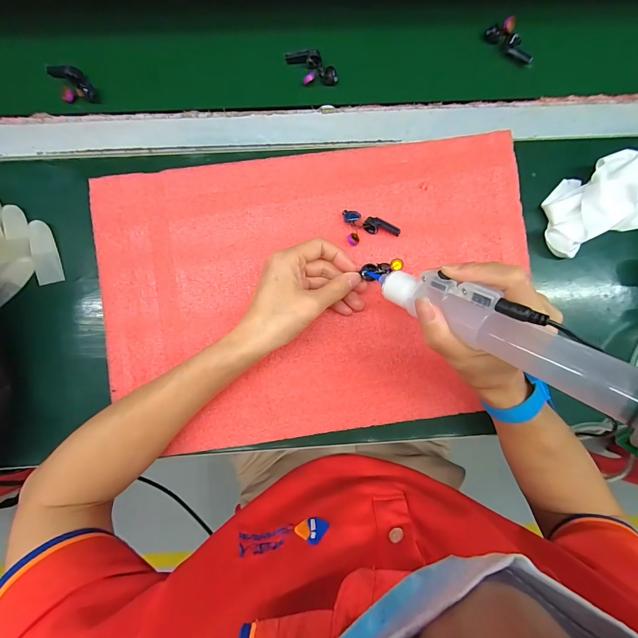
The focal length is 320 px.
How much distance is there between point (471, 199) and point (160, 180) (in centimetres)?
29.9

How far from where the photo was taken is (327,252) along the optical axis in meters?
0.27

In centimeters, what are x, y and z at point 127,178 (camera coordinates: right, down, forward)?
(-18.1, -13.3, 30.0)

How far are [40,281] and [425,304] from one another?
0.35 meters

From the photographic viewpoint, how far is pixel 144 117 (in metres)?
0.31

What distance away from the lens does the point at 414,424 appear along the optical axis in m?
0.32

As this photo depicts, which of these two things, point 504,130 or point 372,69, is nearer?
point 504,130

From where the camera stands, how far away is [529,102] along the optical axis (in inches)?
12.67

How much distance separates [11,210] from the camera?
300mm

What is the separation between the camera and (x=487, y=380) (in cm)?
22.6

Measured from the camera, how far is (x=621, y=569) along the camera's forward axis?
21.3 cm

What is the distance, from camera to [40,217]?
30.3 cm

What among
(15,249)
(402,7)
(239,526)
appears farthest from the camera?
(402,7)

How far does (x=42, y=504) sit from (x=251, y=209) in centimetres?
29.3

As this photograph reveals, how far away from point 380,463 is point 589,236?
302mm

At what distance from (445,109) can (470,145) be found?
48 millimetres

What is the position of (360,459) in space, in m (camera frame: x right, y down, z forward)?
(0.047, 0.157, 0.354)

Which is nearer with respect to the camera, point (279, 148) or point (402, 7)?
point (279, 148)

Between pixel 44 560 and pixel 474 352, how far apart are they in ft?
1.01

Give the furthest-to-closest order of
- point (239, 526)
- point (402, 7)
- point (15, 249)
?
point (402, 7) → point (15, 249) → point (239, 526)

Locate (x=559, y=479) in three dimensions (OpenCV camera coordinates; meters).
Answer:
(0.212, 0.141, 0.278)

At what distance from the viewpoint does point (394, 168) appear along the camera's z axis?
1.005 ft
